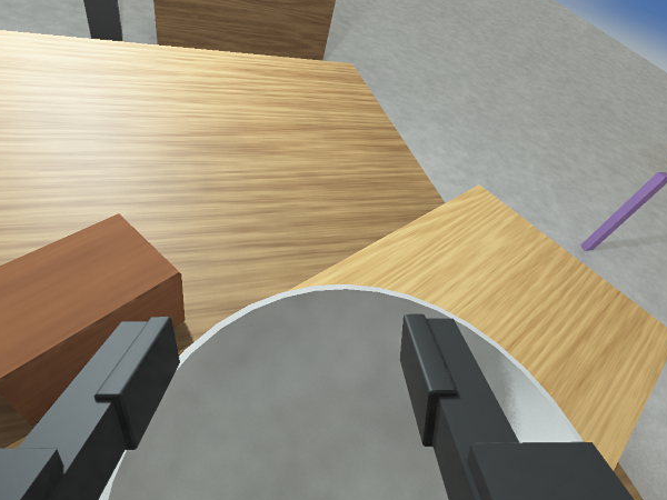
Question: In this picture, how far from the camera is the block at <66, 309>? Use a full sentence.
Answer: From the lens, the block at <66, 309> is about 18.2 cm away.

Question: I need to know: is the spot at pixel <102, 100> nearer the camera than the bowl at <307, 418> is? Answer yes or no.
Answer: No

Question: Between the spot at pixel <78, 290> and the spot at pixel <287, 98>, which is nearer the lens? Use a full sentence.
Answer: Between the spot at pixel <287, 98> and the spot at pixel <78, 290>, the one closer to the camera is the spot at pixel <78, 290>.

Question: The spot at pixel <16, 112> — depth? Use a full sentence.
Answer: The distance from the camera to the spot at pixel <16, 112> is 33.2 cm.

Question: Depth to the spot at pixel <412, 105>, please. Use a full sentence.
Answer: From the viewpoint of this photo, the spot at pixel <412, 105> is 220.2 cm away.

